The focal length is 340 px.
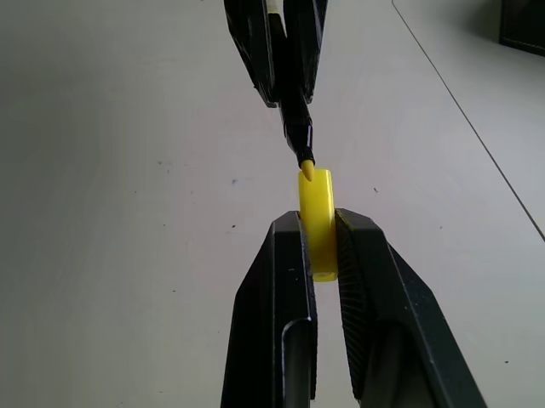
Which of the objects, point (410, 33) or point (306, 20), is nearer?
point (306, 20)

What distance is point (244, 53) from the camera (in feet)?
0.375

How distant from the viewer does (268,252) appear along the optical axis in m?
0.073

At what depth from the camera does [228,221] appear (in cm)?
21.5

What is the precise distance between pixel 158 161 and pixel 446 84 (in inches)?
10.44

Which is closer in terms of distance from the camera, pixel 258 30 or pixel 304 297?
pixel 304 297

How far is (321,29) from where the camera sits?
0.110m

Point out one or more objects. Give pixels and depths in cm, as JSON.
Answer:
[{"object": "cap", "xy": [317, 223], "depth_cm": 9.2}]

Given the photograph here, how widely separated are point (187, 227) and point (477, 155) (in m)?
0.232

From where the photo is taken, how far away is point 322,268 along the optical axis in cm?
8.9

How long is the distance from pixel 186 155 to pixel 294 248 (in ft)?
0.600

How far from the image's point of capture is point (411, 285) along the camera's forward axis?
66 millimetres

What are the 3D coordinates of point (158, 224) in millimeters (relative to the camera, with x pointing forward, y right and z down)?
(208, -68, 13)

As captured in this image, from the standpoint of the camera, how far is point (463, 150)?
10.64 inches

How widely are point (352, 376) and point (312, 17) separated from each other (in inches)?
4.05

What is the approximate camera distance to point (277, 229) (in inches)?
3.18

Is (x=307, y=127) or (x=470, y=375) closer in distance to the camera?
(x=470, y=375)

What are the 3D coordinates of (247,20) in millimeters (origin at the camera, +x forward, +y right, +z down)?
(110, -7, -60)
